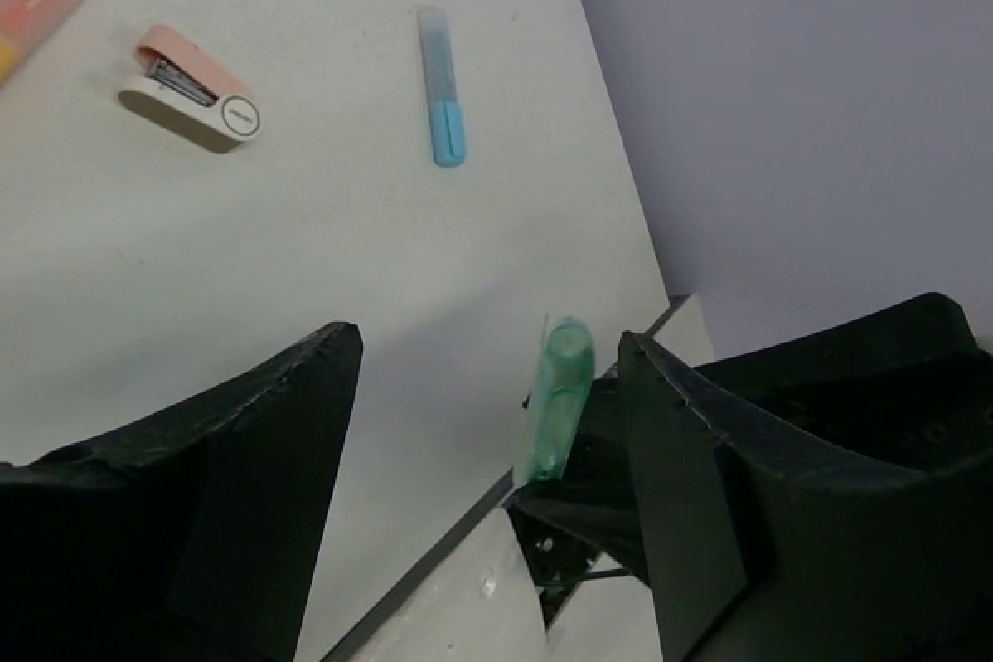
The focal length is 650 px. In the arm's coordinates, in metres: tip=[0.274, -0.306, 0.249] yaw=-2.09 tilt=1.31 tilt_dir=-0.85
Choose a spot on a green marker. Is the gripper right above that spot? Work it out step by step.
Green marker: at (562, 405)
Spot straight below the gripper: (103, 390)
Error right in the image ~ 0.020 m
Error up in the image ~ -0.013 m
Image right, in the arm's axes = (cos(yaw), sin(yaw)) = (cos(-2.09), sin(-2.09)) = (-0.496, -0.868)
Image up, in the arm's axes = (-sin(yaw), cos(yaw)) = (0.868, -0.496)
Move = error right * image right + error up * image up = 0.020 * (-0.496, -0.868) + (-0.013) * (0.868, -0.496) = (-0.021, -0.011) m
Goal = tip + move = (0.274, -0.306) + (-0.021, -0.011) = (0.253, -0.317) m
Length of the move = sqrt((-0.021)**2 + (-0.011)**2) = 0.024 m
Lined up (within 0.02 m)? 0.024 >= 0.02, so no
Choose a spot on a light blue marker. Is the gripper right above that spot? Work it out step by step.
Light blue marker: at (443, 85)
Spot straight below the gripper: (103, 390)
Error right in the image ~ 0.181 m
Error up in the image ~ 0.233 m
Image right, in the arm's axes = (cos(yaw), sin(yaw)) = (cos(-2.09), sin(-2.09)) = (-0.496, -0.868)
Image up, in the arm's axes = (-sin(yaw), cos(yaw)) = (0.868, -0.496)
Move = error right * image right + error up * image up = 0.181 * (-0.496, -0.868) + 0.233 * (0.868, -0.496) = (0.112, -0.273) m
Goal = tip + move = (0.274, -0.306) + (0.112, -0.273) = (0.386, -0.579) m
Length of the move = sqrt(0.112**2 + (-0.273)**2) = 0.295 m
Lined up (within 0.02 m)? 0.295 >= 0.02, so no
